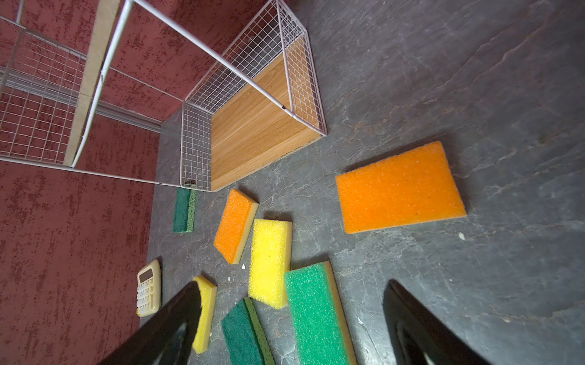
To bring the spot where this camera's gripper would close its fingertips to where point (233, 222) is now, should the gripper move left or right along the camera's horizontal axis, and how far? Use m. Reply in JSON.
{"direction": "left", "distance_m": 0.103}

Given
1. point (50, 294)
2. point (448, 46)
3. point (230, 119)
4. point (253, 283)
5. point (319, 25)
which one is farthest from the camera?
point (50, 294)

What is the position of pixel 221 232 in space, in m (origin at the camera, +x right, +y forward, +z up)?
(-0.132, 0.405, -0.102)

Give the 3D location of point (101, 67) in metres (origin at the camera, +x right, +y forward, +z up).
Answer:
(-0.150, 0.164, 0.083)

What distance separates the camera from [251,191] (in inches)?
15.70

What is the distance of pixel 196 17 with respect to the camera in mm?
455

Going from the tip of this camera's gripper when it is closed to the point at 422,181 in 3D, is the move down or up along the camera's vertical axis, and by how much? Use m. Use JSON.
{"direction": "up", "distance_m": 0.046}

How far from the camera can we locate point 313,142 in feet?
1.03

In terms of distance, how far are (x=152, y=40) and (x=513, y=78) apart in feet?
2.18

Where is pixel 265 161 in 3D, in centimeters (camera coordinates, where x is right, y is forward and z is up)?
(-4.2, 36.5, 2.6)

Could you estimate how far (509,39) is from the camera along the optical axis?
0.636 ft

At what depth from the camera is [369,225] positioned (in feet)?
0.76

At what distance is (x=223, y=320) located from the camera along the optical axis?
0.36 metres

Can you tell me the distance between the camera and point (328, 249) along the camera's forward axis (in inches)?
10.93

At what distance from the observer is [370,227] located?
0.758 feet

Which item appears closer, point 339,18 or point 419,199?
point 419,199

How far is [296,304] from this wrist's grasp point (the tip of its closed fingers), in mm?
209

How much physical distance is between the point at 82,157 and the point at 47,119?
0.426 ft

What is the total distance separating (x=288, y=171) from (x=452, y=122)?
22.2 cm

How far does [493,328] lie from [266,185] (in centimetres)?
31.3

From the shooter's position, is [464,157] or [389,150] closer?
[464,157]

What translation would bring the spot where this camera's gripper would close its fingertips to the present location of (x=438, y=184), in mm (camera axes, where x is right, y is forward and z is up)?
(143, 101, 44)

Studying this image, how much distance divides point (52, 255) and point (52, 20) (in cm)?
56.3

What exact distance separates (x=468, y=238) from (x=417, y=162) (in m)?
0.08

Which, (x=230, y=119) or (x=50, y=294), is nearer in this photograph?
(x=230, y=119)

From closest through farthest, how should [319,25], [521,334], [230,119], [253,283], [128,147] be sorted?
[521,334]
[253,283]
[319,25]
[230,119]
[128,147]

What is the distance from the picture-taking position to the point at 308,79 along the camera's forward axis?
0.33 m
